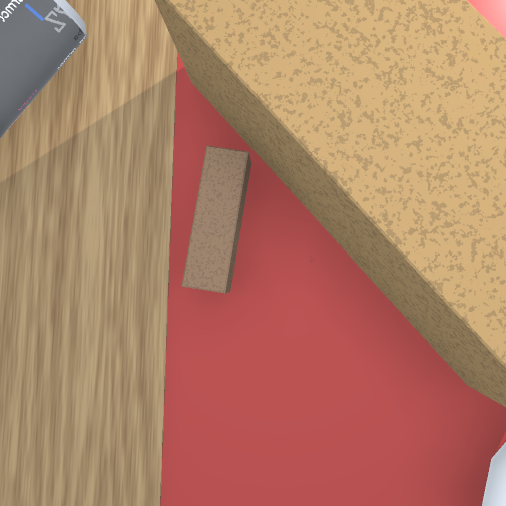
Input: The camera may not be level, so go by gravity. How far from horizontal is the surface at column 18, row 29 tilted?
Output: 39 degrees
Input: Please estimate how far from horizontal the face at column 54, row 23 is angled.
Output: 61 degrees
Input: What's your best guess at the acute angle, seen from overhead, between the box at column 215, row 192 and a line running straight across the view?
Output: 81 degrees
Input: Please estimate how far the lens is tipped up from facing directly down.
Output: 5 degrees
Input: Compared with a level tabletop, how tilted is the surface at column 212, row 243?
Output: 0 degrees
